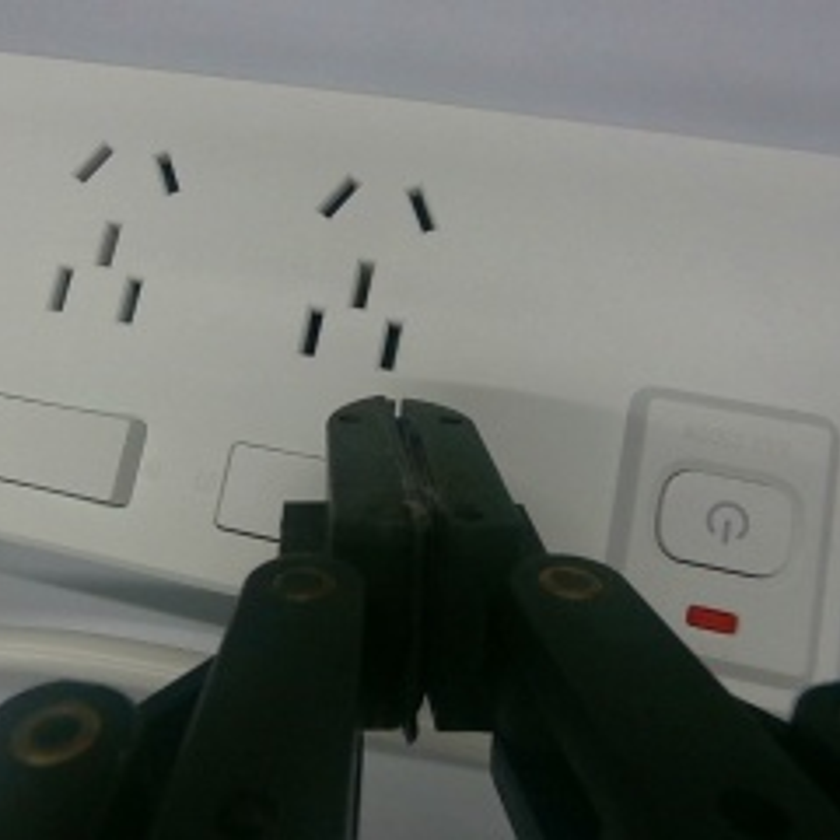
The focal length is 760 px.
Q1. Along whichever side is longest, how long is the power button @ (x=722, y=516) in mm? Roughly is fine. Just the number.
A1. 18

Q2. For a two-finger grasp, how wide is the power button @ (x=722, y=516) in mm? Roughly is fine. Just the number.
A2. 12

Q3. Compare the depth of the power strip @ (x=22, y=288) and the power button @ (x=722, y=516); which is closer to the camera?
A3. power button

